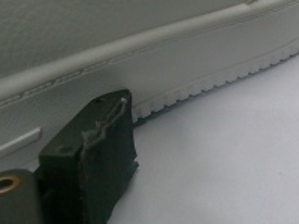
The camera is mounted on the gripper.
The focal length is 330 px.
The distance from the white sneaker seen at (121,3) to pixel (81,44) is 1.5 cm.
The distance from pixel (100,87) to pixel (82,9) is 2.2 cm.
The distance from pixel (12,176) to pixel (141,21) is 5.0 cm.
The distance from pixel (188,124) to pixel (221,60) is 2.6 cm.
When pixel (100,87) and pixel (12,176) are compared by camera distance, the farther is pixel (100,87).
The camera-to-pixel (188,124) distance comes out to 11.7 cm.
